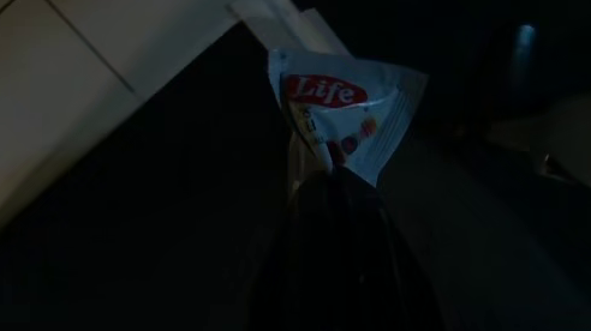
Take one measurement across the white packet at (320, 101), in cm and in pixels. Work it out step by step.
True size ≈ 3.8 cm
Endpoints: (271, 84), (405, 132)
Size in pixels = √((405 − 271)² + (132 − 84)²) = 142 px
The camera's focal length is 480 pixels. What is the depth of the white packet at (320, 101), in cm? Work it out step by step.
Depth = focal length × true size / size in pixels = 480 × 3.8 / 142 = 12.8 cm
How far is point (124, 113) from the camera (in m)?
0.535
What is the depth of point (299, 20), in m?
0.530
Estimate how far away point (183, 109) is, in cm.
54.1
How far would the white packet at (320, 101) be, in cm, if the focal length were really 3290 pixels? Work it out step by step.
Depth = focal length × true size / size in pixels = 3290 × 3.8 / 142 = 88.0 cm
